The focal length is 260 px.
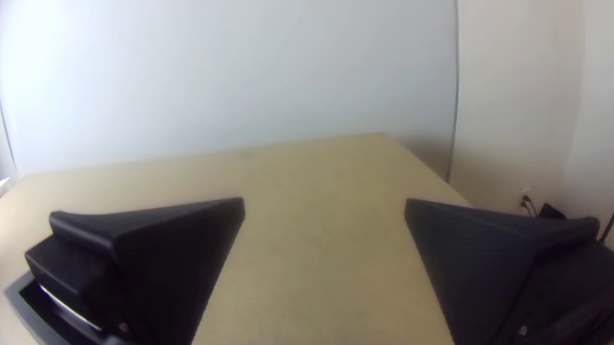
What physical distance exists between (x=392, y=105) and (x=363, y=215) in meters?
0.461

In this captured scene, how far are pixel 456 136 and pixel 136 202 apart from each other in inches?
34.35

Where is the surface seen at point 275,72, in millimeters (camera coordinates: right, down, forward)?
(-80, -244, 606)

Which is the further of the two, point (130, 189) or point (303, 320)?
point (130, 189)

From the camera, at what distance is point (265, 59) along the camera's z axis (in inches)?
23.16

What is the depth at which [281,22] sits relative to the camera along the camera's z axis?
1.801 ft

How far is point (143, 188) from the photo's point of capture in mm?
423

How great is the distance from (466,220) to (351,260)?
8.19 inches

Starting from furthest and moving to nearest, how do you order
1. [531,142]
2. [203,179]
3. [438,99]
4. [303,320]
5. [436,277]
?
[531,142] > [438,99] > [203,179] > [303,320] > [436,277]

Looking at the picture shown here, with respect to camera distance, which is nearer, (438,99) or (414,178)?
(414,178)

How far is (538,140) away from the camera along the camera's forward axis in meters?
0.799

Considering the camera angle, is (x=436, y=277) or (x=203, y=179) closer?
(x=436, y=277)

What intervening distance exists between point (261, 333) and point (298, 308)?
0.041 m

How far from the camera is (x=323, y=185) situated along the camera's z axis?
394mm

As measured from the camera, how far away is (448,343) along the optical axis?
0.497 feet

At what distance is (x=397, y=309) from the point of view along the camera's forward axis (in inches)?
7.64

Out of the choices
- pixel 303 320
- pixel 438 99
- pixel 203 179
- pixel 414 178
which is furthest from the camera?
pixel 438 99

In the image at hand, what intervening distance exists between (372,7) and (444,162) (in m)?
0.541

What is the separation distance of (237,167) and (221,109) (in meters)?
0.237

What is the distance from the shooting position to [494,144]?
775 mm

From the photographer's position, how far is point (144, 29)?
19.87 inches

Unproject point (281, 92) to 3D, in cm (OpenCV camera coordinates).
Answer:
(-6.6, -20.0, 63.0)

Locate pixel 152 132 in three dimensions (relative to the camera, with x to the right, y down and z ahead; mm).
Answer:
(-439, -99, 638)
